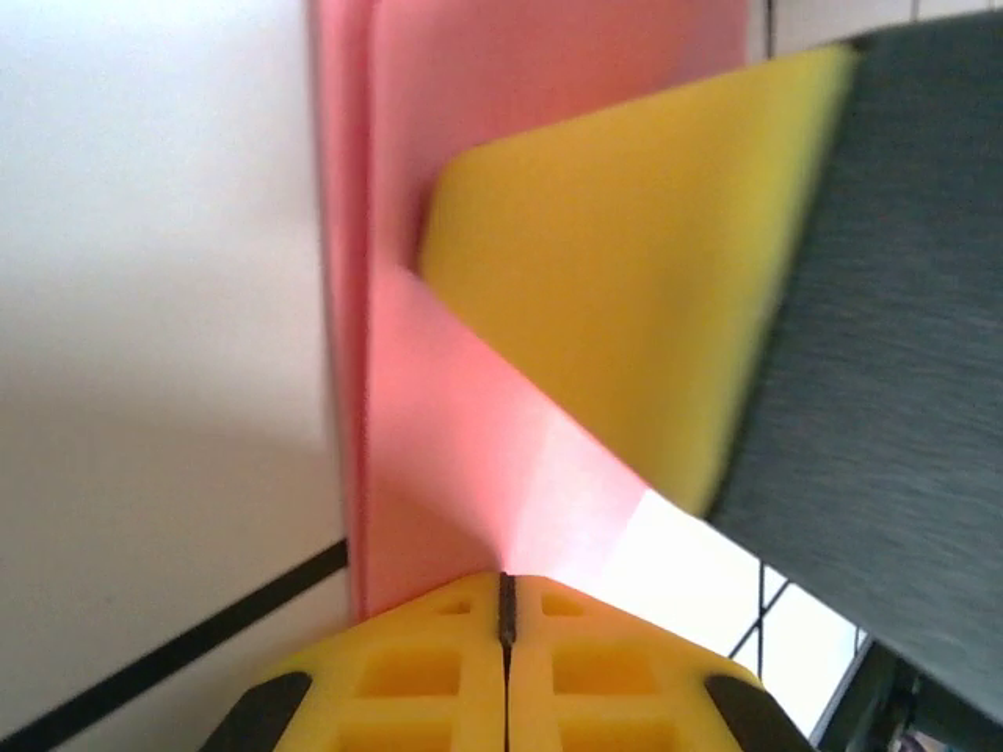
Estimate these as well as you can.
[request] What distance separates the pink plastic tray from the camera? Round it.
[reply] 0.09 m
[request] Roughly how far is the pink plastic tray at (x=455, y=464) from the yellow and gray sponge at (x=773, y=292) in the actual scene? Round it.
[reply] 0.05 m
